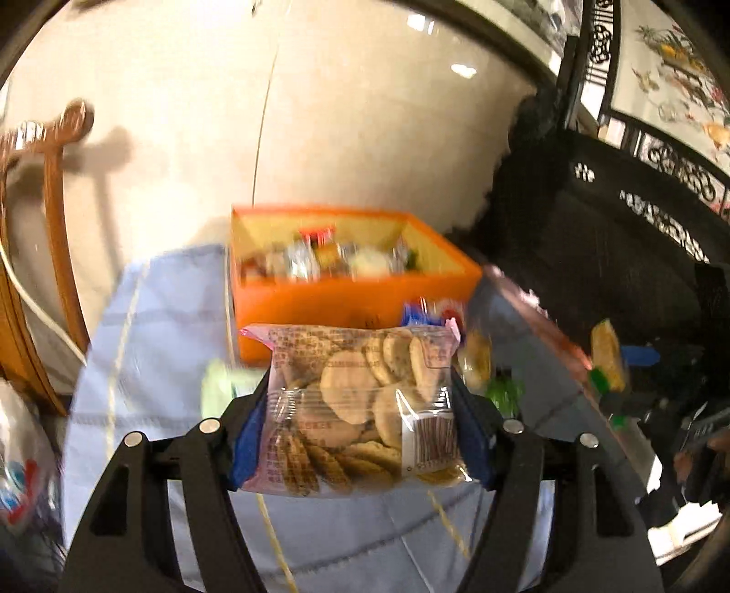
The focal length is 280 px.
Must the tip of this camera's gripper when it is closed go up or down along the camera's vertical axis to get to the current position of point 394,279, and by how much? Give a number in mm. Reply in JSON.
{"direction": "up", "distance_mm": 58}

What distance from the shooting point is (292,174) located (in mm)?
433

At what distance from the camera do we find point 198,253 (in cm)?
44.0

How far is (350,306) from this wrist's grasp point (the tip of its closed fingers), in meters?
0.178

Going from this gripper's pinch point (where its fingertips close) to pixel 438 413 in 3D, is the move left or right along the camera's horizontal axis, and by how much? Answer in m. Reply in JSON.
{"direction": "right", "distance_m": 0.029}

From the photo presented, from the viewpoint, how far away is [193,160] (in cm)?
35.0

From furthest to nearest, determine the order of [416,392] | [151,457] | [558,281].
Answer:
[558,281] > [416,392] > [151,457]

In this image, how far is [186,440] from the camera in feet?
0.201

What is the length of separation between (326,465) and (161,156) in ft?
1.585

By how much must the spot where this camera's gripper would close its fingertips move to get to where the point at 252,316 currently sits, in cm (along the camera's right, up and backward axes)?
(-10.5, 1.9, -12.8)

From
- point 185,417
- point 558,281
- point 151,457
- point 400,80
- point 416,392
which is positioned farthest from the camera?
point 558,281

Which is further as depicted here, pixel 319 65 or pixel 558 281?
pixel 558 281

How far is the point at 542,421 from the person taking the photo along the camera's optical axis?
0.310 meters

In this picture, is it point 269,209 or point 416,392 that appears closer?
point 416,392

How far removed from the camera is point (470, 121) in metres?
0.459

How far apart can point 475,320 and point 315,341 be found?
0.430 metres

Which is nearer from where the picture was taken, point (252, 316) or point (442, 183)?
point (252, 316)

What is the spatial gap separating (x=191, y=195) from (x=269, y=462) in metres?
0.458

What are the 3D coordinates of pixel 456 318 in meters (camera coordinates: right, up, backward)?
(0.127, -0.024, -0.356)

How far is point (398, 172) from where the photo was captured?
49.5cm

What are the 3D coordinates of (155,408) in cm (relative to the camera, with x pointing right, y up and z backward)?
(-21.6, -11.4, -21.9)

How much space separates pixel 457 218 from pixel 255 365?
21.37 inches

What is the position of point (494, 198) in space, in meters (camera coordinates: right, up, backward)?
(0.273, 0.208, -0.498)

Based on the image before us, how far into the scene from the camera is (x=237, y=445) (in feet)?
0.217

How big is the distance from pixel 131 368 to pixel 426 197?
0.595 m

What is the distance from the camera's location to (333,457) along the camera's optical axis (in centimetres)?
8.3

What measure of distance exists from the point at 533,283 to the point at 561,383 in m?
0.228
